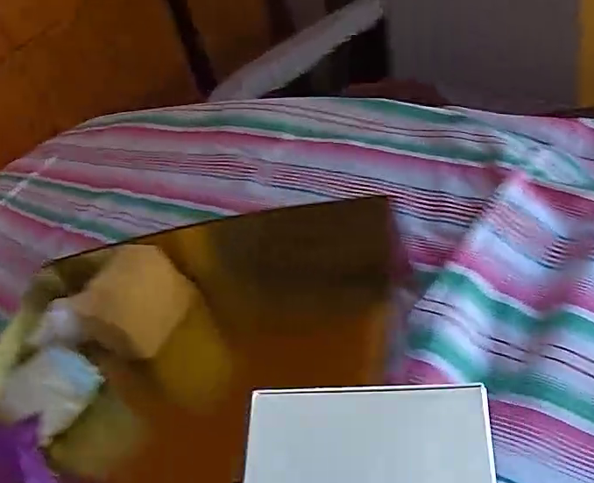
(1) Say the depth of the spot at (525, 39). Give it in metres. Roughly is fine.
Solution: about 0.82 metres
(2) Say the depth of the spot at (512, 394). Give it in metres. Roughly is fine.
Solution: about 0.24 metres
(3) Say the depth of the spot at (283, 126). Give it in metres. Roughly is fine.
Solution: about 0.54 metres
(4) Say the depth of the spot at (476, 220). Give it in metres. Roughly is fine.
Solution: about 0.34 metres
(5) Say the depth of the spot at (384, 149). Give it in metres. Roughly is fine.
Solution: about 0.46 metres
